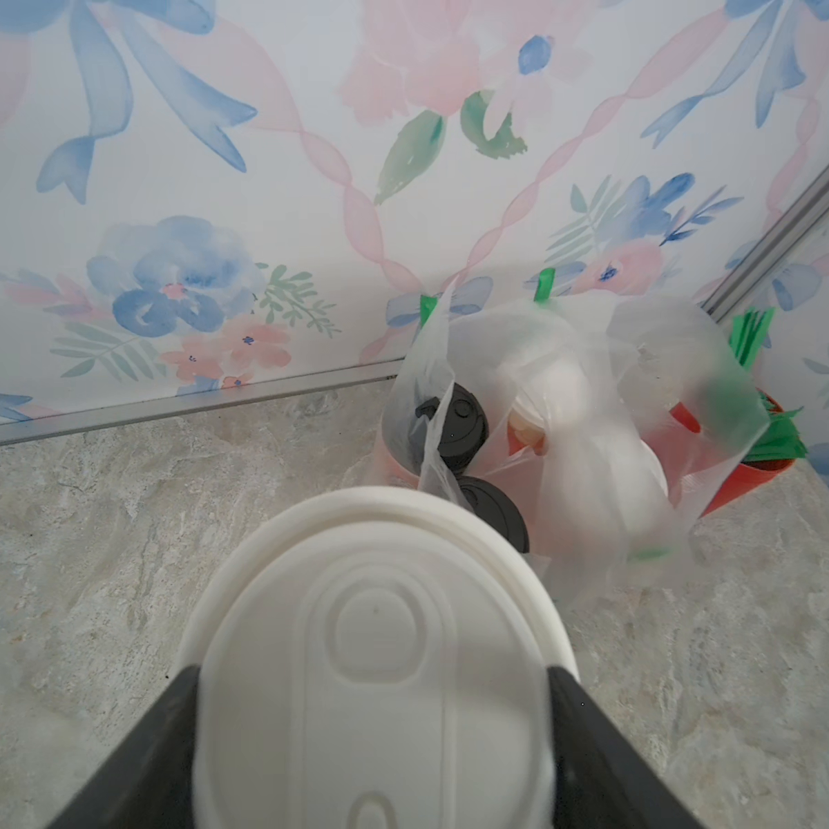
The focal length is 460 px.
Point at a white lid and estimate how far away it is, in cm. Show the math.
Position in the image: (329, 658)
Opposite edges: (181, 658), (573, 658)
Size in pixels = 573 − 181 = 392 px
Actual size ≈ 8.0 cm
Distance from the camera = focal length × actual size / size in pixels = 460 × 8.0 / 392 = 9.4 cm
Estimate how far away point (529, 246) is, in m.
0.561
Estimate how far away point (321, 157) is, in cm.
39.9
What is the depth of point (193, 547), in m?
0.474
